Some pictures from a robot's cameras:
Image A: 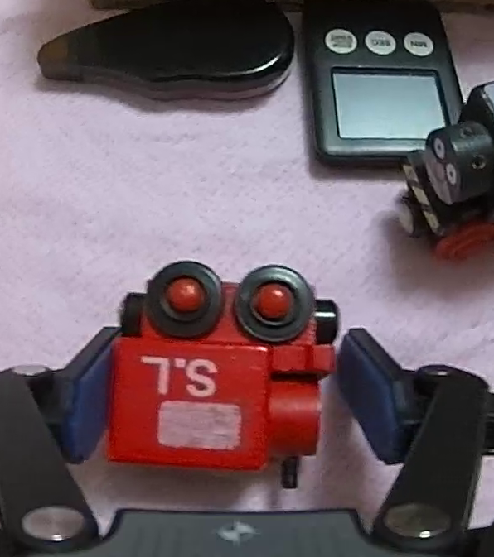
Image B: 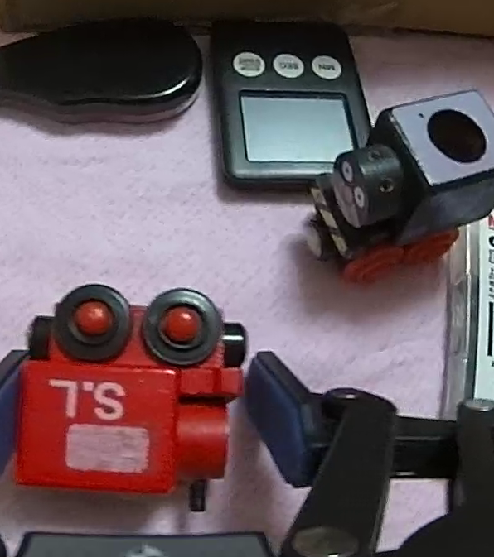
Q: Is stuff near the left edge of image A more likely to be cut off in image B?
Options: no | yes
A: yes
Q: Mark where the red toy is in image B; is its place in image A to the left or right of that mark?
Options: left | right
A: right
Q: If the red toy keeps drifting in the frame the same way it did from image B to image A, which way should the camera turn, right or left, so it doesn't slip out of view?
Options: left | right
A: right
